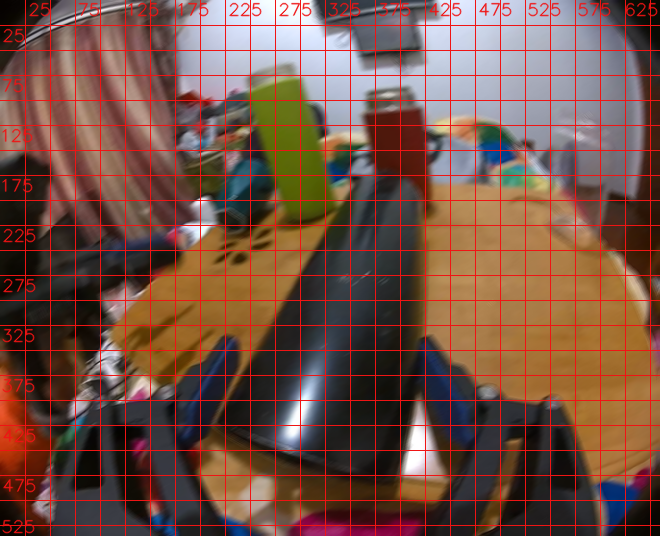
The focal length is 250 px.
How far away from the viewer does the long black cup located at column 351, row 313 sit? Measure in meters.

0.097 m

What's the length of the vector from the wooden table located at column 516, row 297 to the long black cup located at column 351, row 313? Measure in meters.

0.124 m

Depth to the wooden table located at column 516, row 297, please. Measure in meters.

0.135 m

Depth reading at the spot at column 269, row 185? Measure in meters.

0.332 m

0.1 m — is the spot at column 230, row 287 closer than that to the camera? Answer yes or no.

no

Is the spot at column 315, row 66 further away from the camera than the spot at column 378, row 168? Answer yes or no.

yes

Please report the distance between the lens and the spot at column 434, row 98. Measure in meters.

1.252 m

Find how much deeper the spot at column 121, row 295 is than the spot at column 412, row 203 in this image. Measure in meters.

0.407 m

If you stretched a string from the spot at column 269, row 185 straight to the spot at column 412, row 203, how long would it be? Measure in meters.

0.229 m

